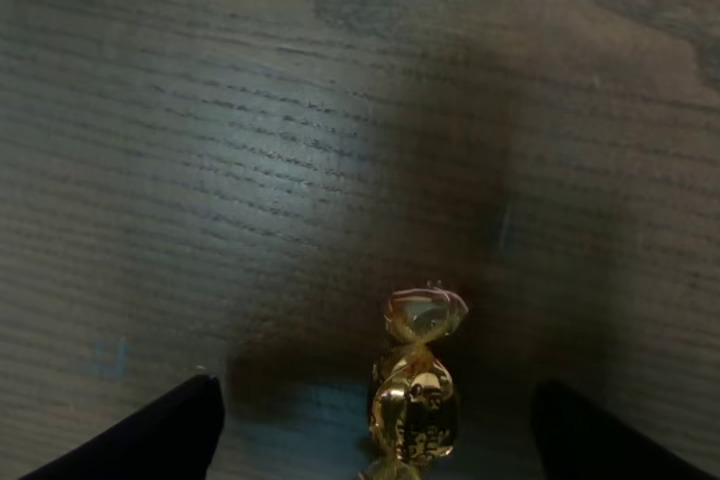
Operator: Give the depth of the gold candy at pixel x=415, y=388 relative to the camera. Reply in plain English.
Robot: In this image, the depth of the gold candy at pixel x=415, y=388 is roughly 9.2 centimeters.
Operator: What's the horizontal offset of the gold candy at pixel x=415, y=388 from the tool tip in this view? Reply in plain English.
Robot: Relative to the jaws, the side-to-side position of the gold candy at pixel x=415, y=388 is 0.6 centimeters right.
